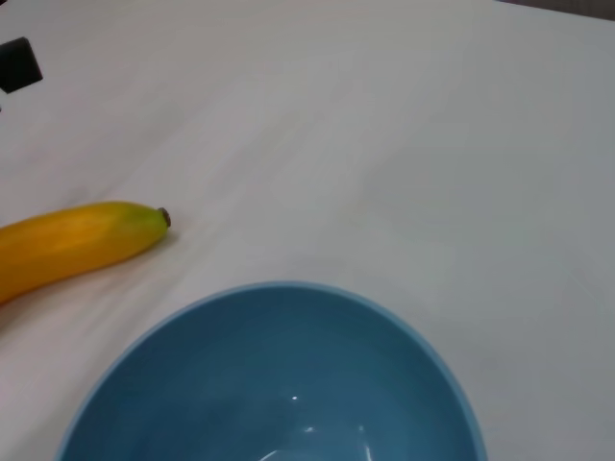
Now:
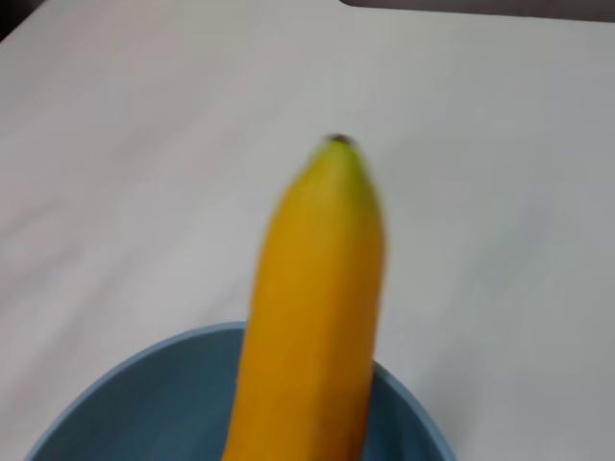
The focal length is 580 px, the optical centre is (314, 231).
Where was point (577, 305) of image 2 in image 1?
out of view
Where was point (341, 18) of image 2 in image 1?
out of view
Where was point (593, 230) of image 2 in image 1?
out of view
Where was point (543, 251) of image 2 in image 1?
out of view
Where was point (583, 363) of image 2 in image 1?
out of view
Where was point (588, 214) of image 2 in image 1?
out of view
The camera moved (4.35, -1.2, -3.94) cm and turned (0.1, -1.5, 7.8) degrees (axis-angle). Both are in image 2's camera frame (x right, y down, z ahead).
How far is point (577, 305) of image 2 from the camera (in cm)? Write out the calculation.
In image 1: out of view, so can't triangulate
Depth by eye: about 25.6 cm
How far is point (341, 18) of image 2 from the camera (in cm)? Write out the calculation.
In image 1: out of view, so can't triangulate
Depth by eye: about 44.3 cm
